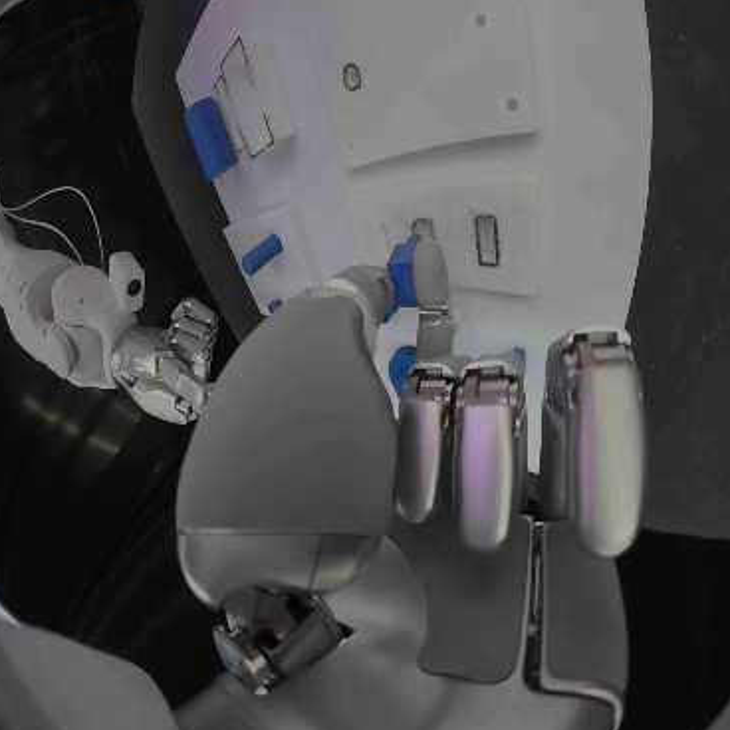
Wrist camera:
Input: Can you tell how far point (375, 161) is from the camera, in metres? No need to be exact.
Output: That's 0.14 metres.
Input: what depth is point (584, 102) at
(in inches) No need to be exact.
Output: 3 inches, roughly.
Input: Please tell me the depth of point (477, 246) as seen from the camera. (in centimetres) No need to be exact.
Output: Depth: 13 centimetres.
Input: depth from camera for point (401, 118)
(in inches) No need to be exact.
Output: Around 4 inches.
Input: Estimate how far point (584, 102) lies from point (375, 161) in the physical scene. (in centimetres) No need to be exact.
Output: It's about 11 centimetres.
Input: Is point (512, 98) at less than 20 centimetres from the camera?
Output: yes
